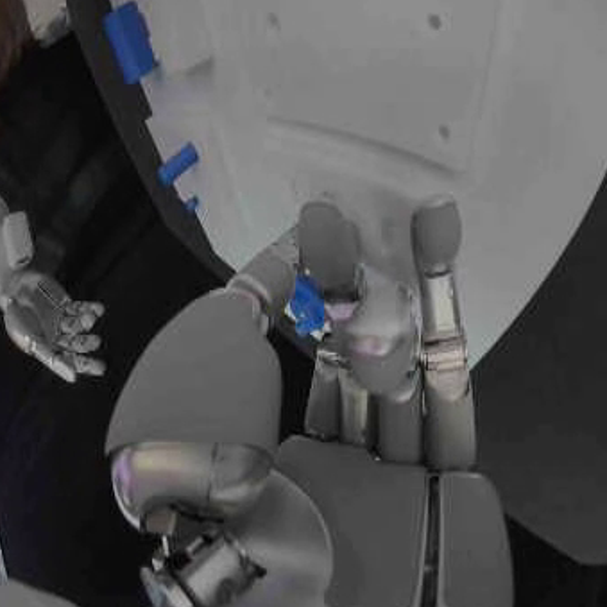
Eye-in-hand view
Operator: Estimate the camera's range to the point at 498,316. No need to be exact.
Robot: 11cm
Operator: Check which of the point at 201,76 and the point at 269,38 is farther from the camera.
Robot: The point at 201,76
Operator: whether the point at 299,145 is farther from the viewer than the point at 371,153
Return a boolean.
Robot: True
